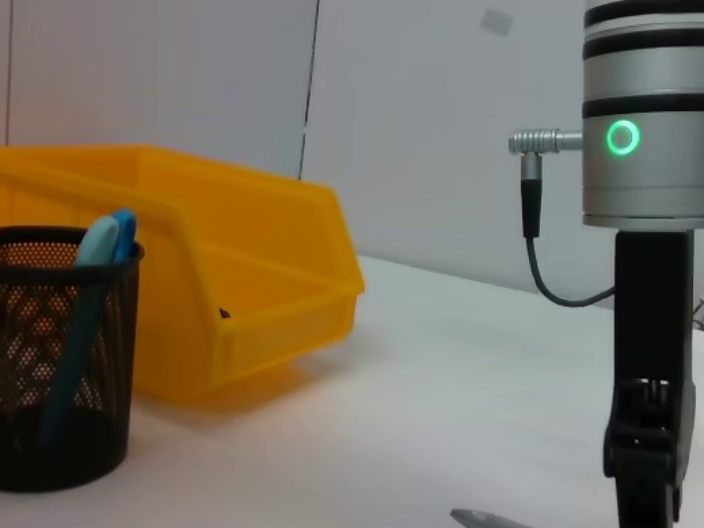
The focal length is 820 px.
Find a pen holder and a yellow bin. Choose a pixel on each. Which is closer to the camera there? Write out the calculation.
Pen holder: pixel (49, 371), depth: about 36.5 cm
Yellow bin: pixel (233, 276), depth: about 59.1 cm
Depths: 36.5 < 59.1
Closer: pen holder
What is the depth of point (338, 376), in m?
0.56
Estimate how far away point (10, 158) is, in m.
0.52
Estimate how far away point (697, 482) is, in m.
0.47
